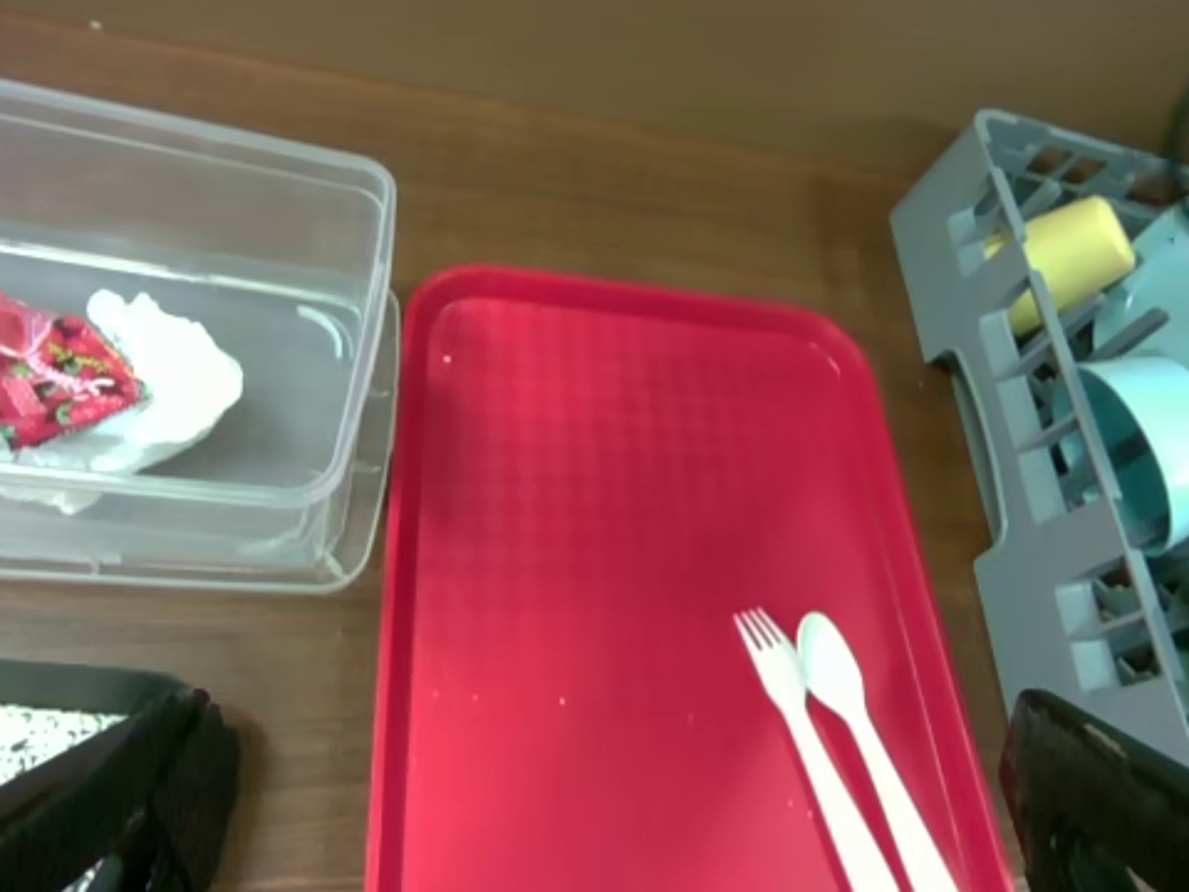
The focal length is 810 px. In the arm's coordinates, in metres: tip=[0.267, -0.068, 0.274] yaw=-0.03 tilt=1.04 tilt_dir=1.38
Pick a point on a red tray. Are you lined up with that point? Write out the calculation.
Red tray: pixel (650, 486)
Going straight down, the gripper lands at: (426, 881)
Offset right in the picture ≈ 0.098 m
Offset up in the picture ≈ 0.200 m
Picture right, in the arm's axes = (cos(yaw), sin(yaw)) = (cos(-0.03), sin(-0.03)) = (1.000, -0.030)
Picture up, in the arm's axes = (-sin(yaw), cos(yaw)) = (0.030, 1.000)
Move = offset right × picture right + offset up × picture up = 0.098 × (1.000, -0.030) + 0.200 × (0.030, 1.000) = (0.104, 0.197) m
Target = tip + move = (0.267, -0.068) + (0.104, 0.197) = (0.371, 0.129) m
Distance to move = √(0.104² + 0.197²) = 0.223 m
Lined up (within 0.02 m)? 0.223 ≥ 0.02, so no
